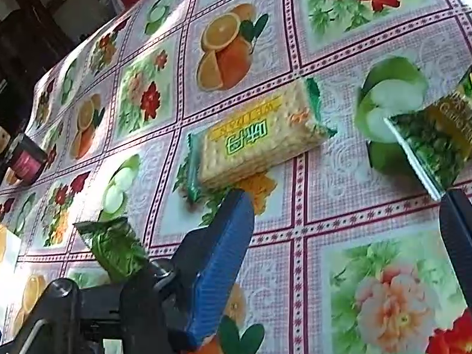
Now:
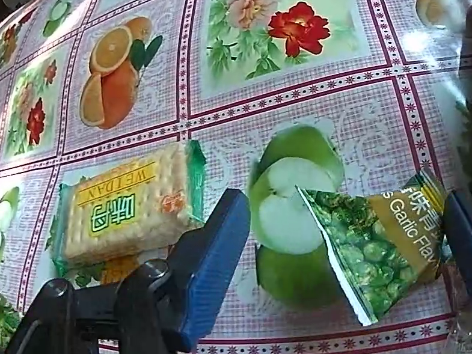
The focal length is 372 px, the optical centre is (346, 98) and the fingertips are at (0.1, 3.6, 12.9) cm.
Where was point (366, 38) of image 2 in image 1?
out of view
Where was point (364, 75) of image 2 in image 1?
[434, 16]
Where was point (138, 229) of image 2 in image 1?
[272, 142]
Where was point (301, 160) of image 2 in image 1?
[394, 81]
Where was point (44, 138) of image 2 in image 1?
[161, 112]
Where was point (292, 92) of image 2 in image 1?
[382, 35]
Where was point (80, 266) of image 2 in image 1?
[212, 192]
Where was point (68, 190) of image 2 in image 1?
[198, 135]
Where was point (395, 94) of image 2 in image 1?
[458, 26]
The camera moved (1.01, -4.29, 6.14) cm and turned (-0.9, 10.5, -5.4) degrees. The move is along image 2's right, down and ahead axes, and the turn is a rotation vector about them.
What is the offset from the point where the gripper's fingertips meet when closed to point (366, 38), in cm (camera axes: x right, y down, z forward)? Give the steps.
Match in image 1: out of view, so can't triangulate
Depth by eye ≈ 20.0 cm
Right of the camera = (x - centre x) · depth / focal length = (366 - 346) · 20.0 / 372 = 1.1 cm
Down from the camera = (y - centre y) · depth / focal length = (38 - 98) · 20.0 / 372 = -3.2 cm
Offset = (right, down, depth) - fingertips = (1.1, -3.2, 20.0) - (0.1, 3.6, 12.9) = (1.0, -6.8, 7.1) cm
Between the fingers? no
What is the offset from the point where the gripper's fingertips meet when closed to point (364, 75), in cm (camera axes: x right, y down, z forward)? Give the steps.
Match in image 1: (434, 16)
Lens distortion: small
Without the rotation = (434, 16) rotated by (0.9, -10.5, 5.4) degrees = (372, 17)
Parallax in y = 17 - 75 = -58 px
Pixels from centre = 17 - 98 = -81 px
Depth = (focal length · move down - pixels from centre · move ahead) / parallax = (372 · (-4.29) - (-81) · 6.14) / (-58) = (-1595.88 - (-497.34)) / (-58) = -1098.54 / (-58) = 18.9 cm
Right of the camera = (x - centre x) · depth / focal length = (364 - 346) · 18.9 / 372 = 0.9 cm
Down from the camera = (y - centre y) · depth / focal length = (75 - 98) · 18.9 / 372 = -1.2 cm
Offset = (right, down, depth) - fingertips = (0.9, -1.2, 18.9) - (0.1, 3.6, 12.9) = (0.8, -4.8, 6.0) cm
Between the fingers? no
